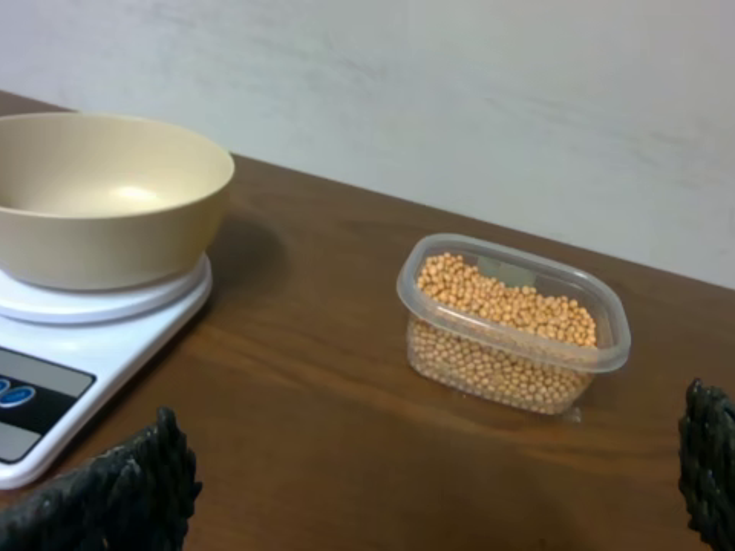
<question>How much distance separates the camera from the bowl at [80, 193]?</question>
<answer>about 37.0 cm</answer>
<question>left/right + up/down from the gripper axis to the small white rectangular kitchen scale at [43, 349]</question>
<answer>21.4 cm left / 8.3 cm down</answer>
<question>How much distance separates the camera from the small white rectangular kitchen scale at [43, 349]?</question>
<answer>about 27.7 cm</answer>
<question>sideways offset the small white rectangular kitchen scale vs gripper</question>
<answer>21.4 cm left</answer>
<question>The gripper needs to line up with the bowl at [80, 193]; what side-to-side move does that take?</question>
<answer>25.8 cm left</answer>
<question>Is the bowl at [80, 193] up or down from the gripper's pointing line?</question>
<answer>down</answer>
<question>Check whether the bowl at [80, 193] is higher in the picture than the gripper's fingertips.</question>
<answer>yes</answer>
